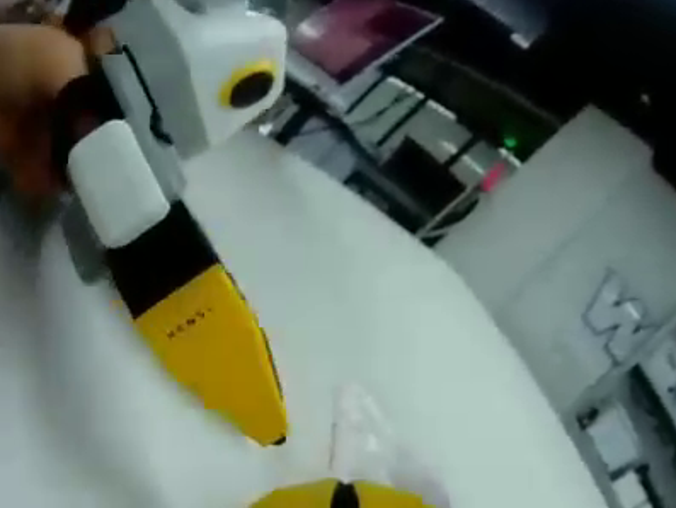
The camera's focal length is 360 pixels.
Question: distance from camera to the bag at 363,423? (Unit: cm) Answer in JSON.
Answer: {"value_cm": 21.5}

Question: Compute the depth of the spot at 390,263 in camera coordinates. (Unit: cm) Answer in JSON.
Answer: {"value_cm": 58.0}

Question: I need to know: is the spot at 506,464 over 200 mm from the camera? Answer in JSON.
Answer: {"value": true}

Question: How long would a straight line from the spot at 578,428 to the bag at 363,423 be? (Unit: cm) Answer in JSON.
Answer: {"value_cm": 226.0}

